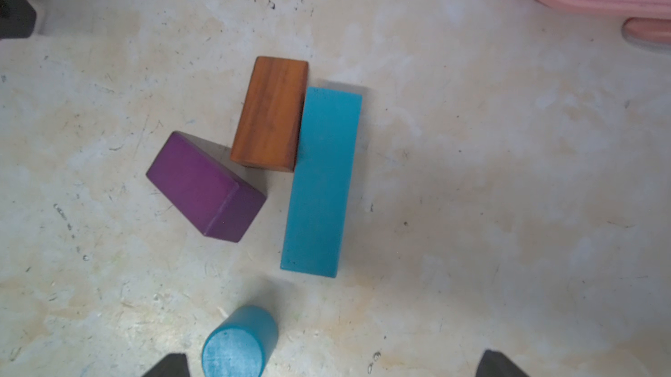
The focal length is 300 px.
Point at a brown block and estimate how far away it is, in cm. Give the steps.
Pixel: (271, 114)
Opposite edges: (261, 168), (278, 58)
Apparent size = sqrt((278 - 261)^2 + (168 - 58)^2) = 111 px
Real size: about 6.0 cm
Depth = focal length * real size / apparent size = 300 * 6.0 / 111 = 16.2 cm
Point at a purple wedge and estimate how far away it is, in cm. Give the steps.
Pixel: (204, 186)
Opposite edges: (158, 154), (249, 226)
Apparent size = sqrt((249 - 158)^2 + (226 - 154)^2) = 116 px
Real size: about 6.1 cm
Depth = focal length * real size / apparent size = 300 * 6.1 / 116 = 15.8 cm
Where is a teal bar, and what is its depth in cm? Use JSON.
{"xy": [320, 180], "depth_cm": 15.6}
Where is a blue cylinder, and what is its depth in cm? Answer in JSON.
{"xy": [239, 349], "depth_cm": 13.7}
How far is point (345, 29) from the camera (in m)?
0.173
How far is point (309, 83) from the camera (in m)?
0.172
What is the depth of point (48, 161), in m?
0.170
